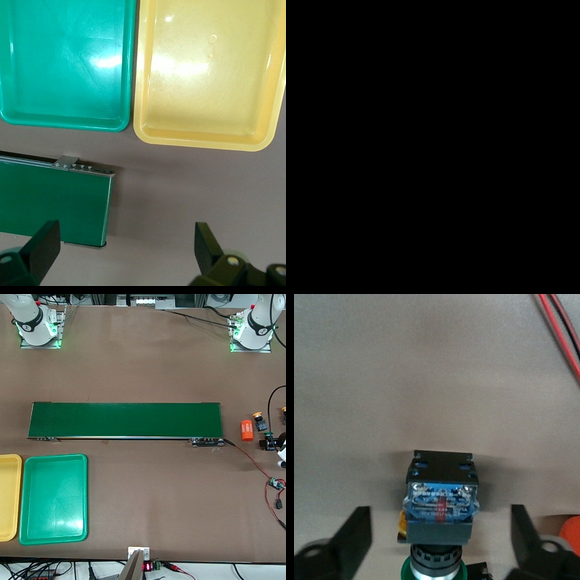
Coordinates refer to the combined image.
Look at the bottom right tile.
How far up or down in the gripper frame must the TCP shift to be aligned with the green button seen at (441, 501), in millimetres?
=> Up 21 millimetres.
What's the camera's distance to the green button seen at (441, 501), in millimetres?
=> Roughly 134 millimetres.
